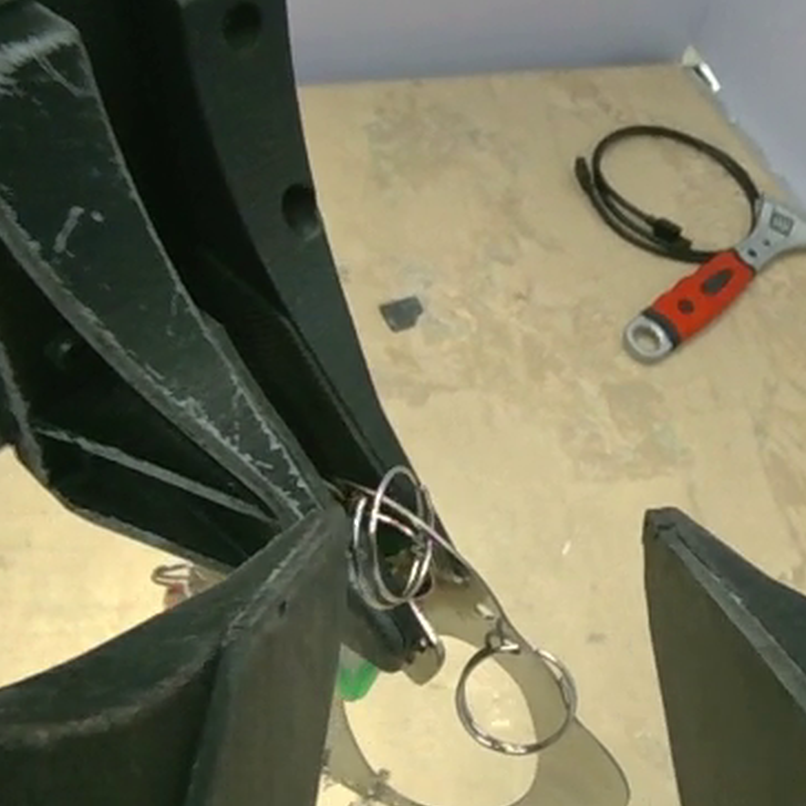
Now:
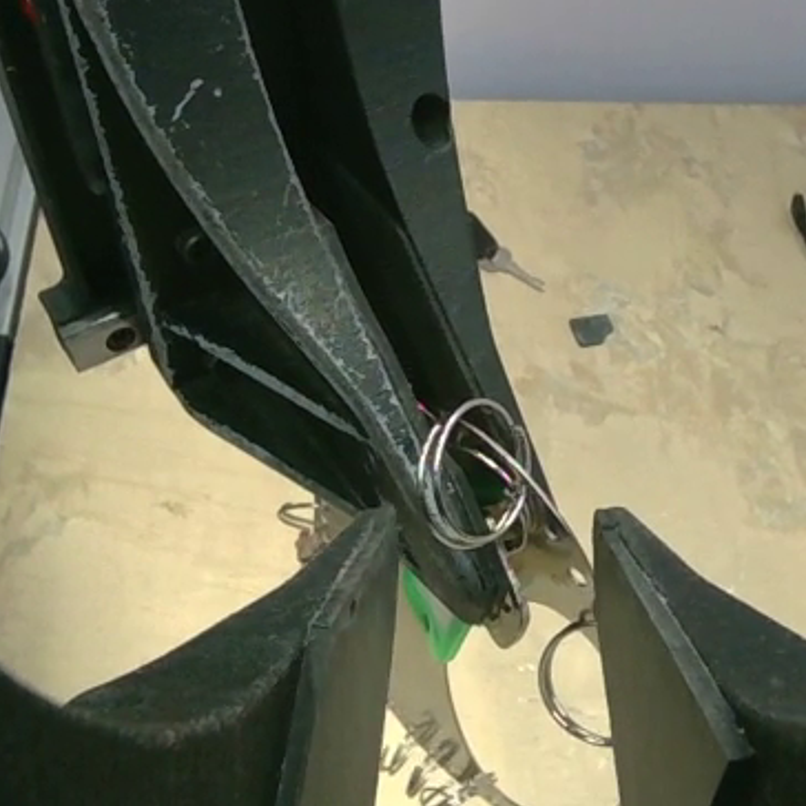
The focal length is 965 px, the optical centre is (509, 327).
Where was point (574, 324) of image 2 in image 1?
[384, 309]
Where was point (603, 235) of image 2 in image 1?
[400, 217]
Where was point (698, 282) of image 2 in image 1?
[498, 253]
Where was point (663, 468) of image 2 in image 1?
[489, 439]
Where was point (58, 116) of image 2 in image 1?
moved
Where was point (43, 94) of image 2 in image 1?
moved
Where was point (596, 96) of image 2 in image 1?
[373, 75]
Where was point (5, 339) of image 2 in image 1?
out of view
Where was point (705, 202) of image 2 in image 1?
[494, 173]
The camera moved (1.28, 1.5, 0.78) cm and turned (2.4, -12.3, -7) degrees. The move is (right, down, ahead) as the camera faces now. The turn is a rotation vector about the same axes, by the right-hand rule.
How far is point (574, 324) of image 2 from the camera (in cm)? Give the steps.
Same point in image 1: (384, 309)
Lens distortion: small
Corrected for the turn = (384, 309) rotated by (-2.4, 12.3, 7) degrees = (592, 347)
Parallax in y = 347 - 324 = 23 px
Pixels from centre = 347 - 327 = 20 px
Depth = (focal length * move down - pixels from centre * move ahead) / parallax = (965 * 1.5 - 20 * 0.78) / 23 = (1447.5 - 15.6) / 23 = 1431.9 / 23 = 62.3 cm
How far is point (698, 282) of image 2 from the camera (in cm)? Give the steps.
Same point in image 1: (498, 253)
Lens distortion: small
Corrected for the turn = (498, 253) rotated by (-2.4, 12.3, 7) degrees = (714, 304)
Parallax in y = 304 - 282 = 22 px
Pixels from centre = 304 - 327 = -23 px
Depth = (focal length * move down - pixels from centre * move ahead) / parallax = (965 * 1.5 - (-23) * 0.78) / 22 = (1447.5 - (-17.94)) / 22 = 1465.44 / 22 = 66.6 cm
